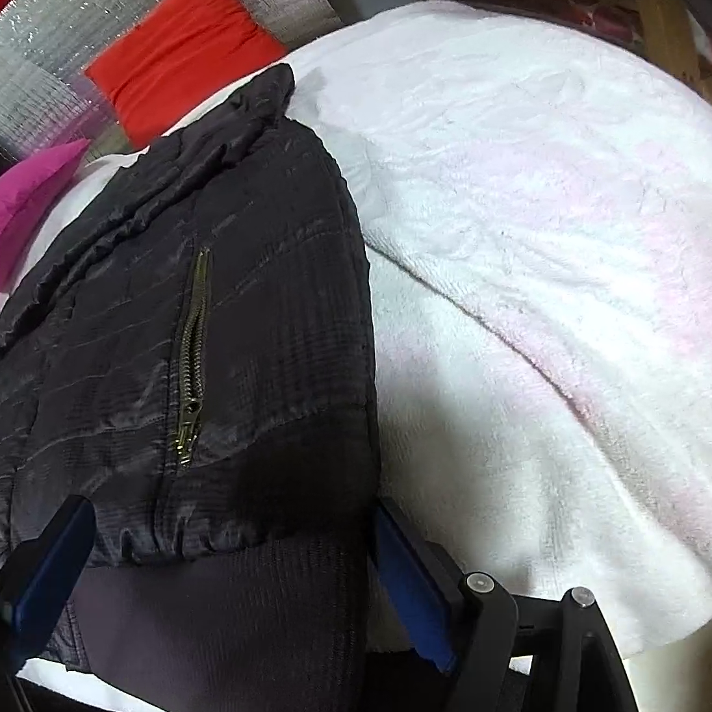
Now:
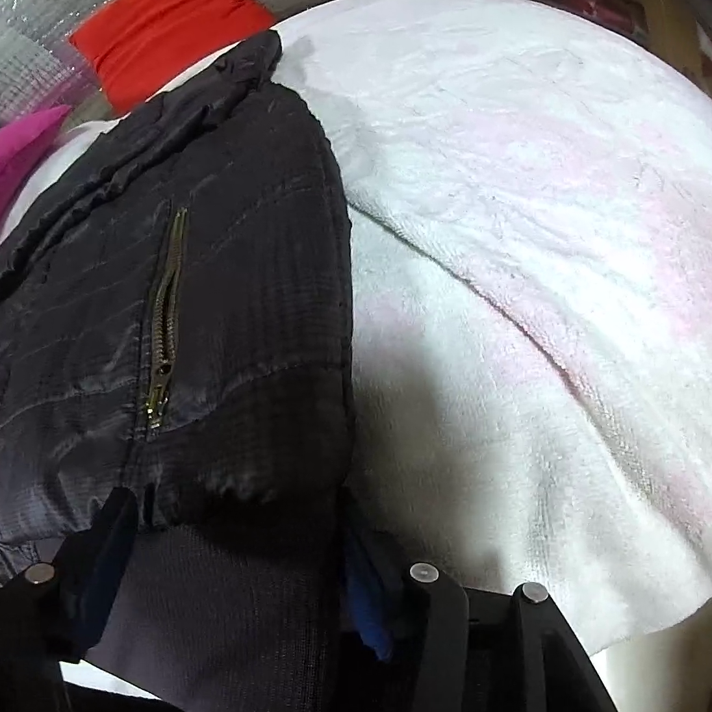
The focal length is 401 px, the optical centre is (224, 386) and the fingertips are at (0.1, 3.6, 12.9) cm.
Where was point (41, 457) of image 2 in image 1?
[72, 489]
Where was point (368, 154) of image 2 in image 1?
[382, 192]
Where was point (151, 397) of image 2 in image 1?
[180, 434]
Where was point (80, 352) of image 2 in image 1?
[109, 389]
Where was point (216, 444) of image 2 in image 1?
[246, 480]
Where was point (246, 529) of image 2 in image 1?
[275, 558]
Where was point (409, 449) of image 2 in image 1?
[426, 478]
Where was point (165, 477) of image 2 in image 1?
[196, 511]
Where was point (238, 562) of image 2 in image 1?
[266, 589]
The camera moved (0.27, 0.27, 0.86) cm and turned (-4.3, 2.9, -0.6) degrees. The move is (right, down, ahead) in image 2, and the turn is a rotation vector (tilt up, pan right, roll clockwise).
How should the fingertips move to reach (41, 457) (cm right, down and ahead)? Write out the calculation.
In image 1: (72, 489)
Lens distortion: too large to triangulate
Depth by eye ≈ 18.2 cm
Right of the camera ≈ -9.1 cm
Down from the camera ≈ 3.5 cm
Offset = (right, down, depth) − fingertips = (-9.1, 3.5, 18.2) − (0.1, 3.6, 12.9) = (-9.2, -0.1, 5.3) cm
Between the fingers? no
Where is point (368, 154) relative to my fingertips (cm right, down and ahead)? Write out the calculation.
In image 1: (382, 192)
Lens distortion: too large to triangulate
Depth by eye ≈ 17.6 cm
Right of the camera ≈ 7.6 cm
Down from the camera ≈ -12.3 cm
Offset = (right, down, depth) − fingertips = (7.6, -12.3, 17.6) − (0.1, 3.6, 12.9) = (7.5, -15.9, 4.7) cm
Between the fingers? no
